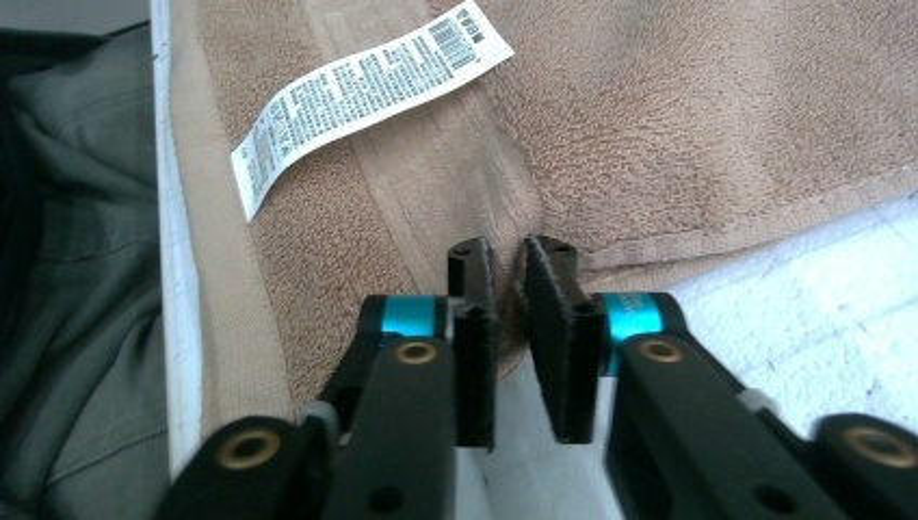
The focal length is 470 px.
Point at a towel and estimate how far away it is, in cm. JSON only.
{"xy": [683, 126], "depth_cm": 12.6}
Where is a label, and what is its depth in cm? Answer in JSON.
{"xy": [399, 74], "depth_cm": 16.6}
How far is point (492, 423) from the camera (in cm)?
8.2
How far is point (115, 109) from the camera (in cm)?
29.3
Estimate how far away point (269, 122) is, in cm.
16.4
